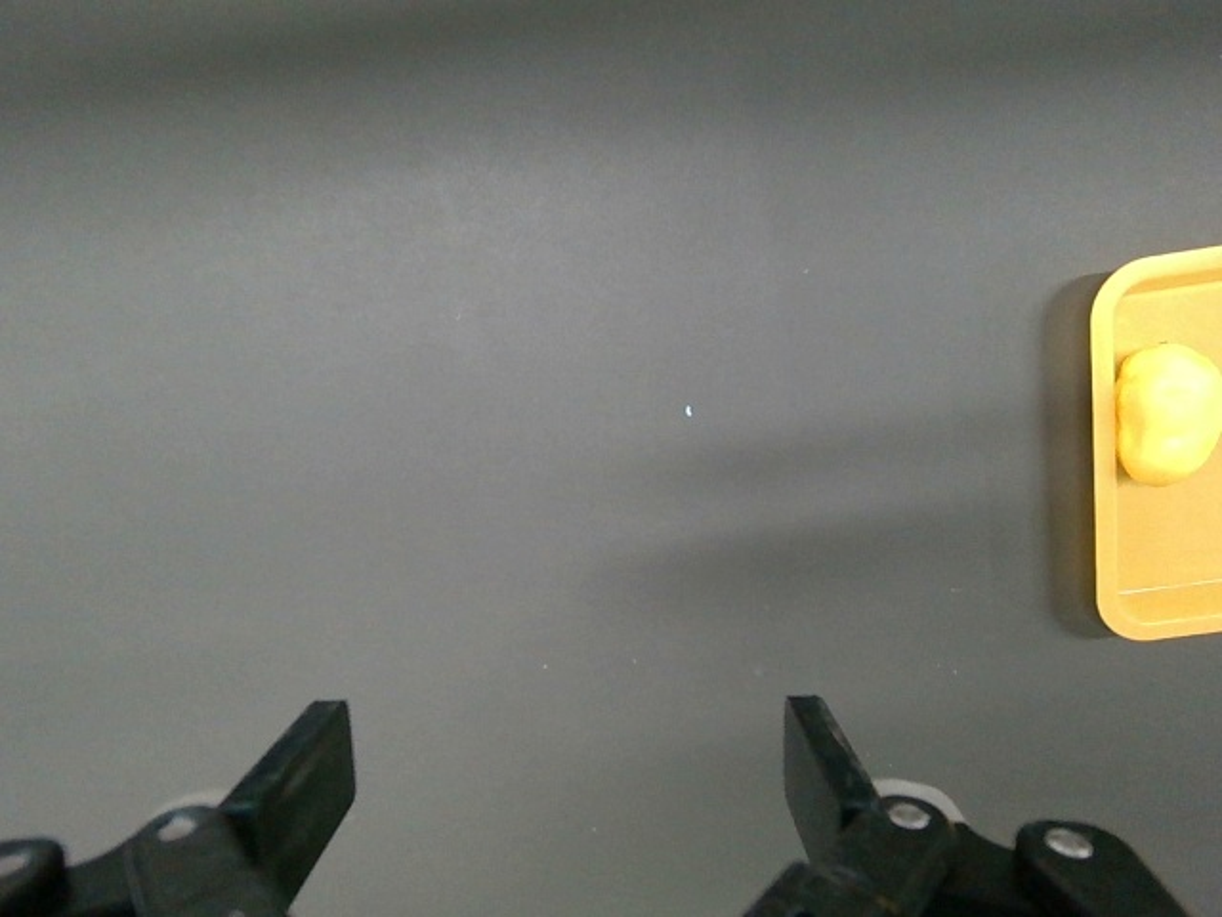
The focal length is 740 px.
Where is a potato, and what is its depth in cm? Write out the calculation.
Location: (1169, 411)
Endpoints: (1168, 342), (1168, 484)
Apparent size = 484 − 342 = 142 px
Physical size ≈ 9.0 cm
Depth = focal length × physical size ÷ apparent size = 740 × 9.0 ÷ 142 = 46.9 cm
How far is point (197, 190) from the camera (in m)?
0.490
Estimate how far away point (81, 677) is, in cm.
56.2
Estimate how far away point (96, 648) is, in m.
0.557
